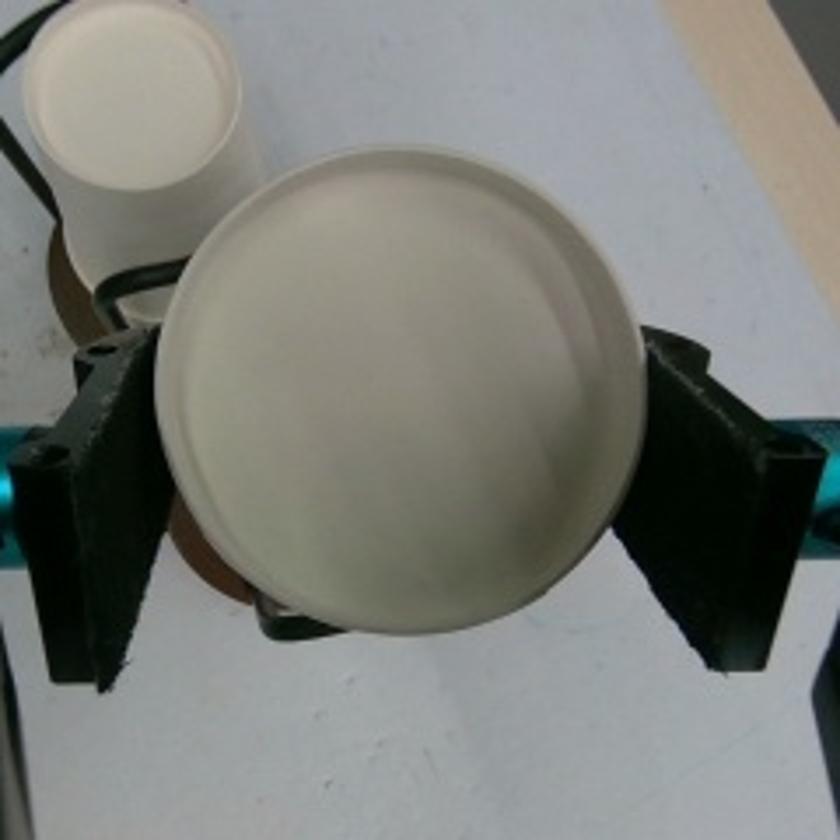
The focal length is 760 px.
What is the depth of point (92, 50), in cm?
18.9
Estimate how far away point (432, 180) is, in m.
0.095
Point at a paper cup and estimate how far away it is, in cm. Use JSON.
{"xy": [134, 96], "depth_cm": 18.9}
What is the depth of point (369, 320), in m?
0.098
